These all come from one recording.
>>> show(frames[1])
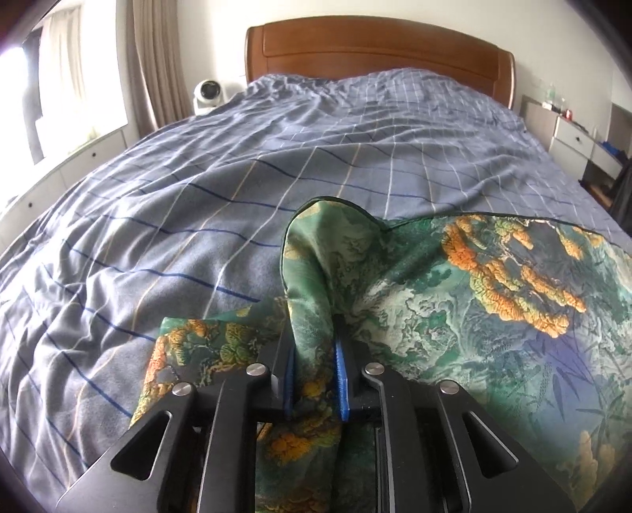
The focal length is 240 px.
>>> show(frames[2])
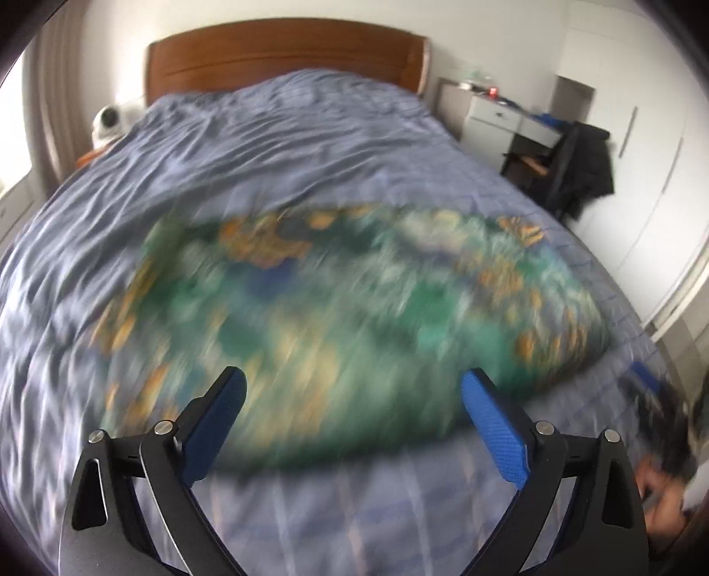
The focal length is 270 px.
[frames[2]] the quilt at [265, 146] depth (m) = 0.61
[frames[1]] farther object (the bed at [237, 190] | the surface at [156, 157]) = surface at [156, 157]
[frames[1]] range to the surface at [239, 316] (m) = 0.13
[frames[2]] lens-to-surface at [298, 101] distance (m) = 1.03
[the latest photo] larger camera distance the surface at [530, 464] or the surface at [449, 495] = surface at [449, 495]
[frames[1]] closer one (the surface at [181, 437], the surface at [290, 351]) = surface at [181, 437]
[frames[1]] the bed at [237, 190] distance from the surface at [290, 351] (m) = 0.17
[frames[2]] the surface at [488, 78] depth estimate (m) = 1.40
